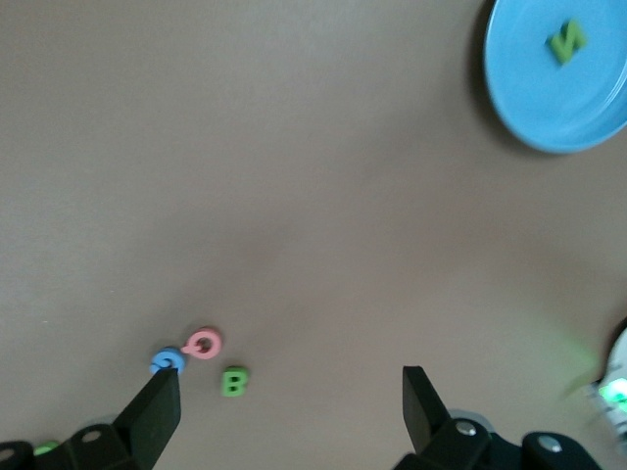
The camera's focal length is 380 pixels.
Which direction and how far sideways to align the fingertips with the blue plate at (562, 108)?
Right by 270 mm.
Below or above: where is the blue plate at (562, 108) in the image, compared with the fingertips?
Above.
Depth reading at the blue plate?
391 mm.
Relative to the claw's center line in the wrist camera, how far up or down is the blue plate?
Up by 166 mm.
